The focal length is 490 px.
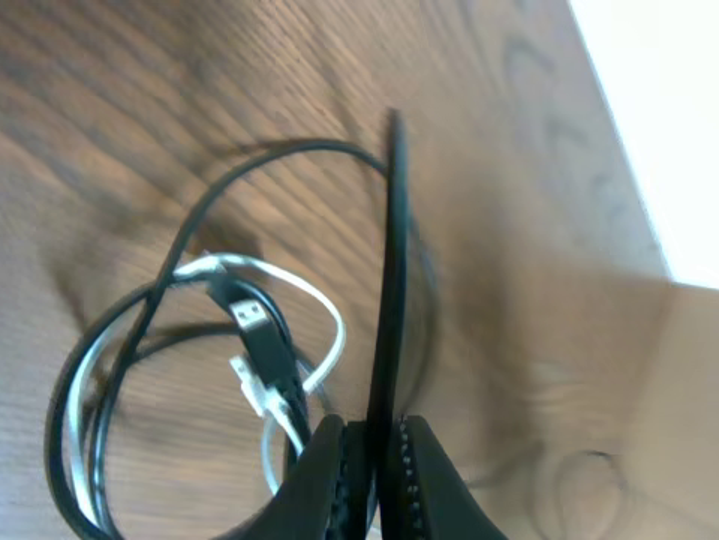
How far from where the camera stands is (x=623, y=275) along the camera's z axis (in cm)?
69.8

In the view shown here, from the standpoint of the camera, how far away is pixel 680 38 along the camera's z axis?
45.5 cm

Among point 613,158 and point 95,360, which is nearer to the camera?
point 95,360

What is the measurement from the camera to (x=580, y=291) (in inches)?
23.11

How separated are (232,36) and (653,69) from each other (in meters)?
0.473

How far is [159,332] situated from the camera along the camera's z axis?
22.3 centimetres

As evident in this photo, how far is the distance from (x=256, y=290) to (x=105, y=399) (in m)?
0.082

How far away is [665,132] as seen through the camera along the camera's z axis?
57.3 cm

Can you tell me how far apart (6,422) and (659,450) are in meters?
0.946

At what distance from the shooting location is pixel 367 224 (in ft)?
0.998

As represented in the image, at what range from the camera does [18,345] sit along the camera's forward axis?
185mm

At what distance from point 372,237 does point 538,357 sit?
0.316 m

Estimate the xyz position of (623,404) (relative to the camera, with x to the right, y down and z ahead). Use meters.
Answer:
(0.467, 0.237, 0.840)

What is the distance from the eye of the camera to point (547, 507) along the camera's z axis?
0.648 metres

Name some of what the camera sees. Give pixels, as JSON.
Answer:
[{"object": "black cable", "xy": [394, 270]}]

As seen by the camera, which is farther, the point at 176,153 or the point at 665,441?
the point at 665,441

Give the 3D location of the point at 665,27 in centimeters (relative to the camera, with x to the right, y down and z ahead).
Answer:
(29.2, -23.1, 45.1)

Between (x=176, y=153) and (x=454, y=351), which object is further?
(x=454, y=351)
